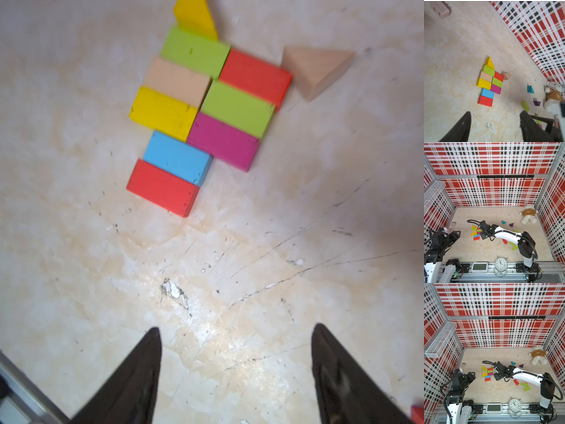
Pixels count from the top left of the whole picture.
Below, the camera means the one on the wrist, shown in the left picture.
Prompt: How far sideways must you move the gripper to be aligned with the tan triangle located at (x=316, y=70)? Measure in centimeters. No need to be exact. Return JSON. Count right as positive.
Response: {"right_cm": 7}

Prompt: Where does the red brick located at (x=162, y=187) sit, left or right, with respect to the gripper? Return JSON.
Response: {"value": "left"}

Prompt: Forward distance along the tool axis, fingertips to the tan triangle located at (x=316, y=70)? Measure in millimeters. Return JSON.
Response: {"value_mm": 153}

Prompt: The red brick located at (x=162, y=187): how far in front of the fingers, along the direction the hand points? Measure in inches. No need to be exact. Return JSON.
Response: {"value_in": 5}

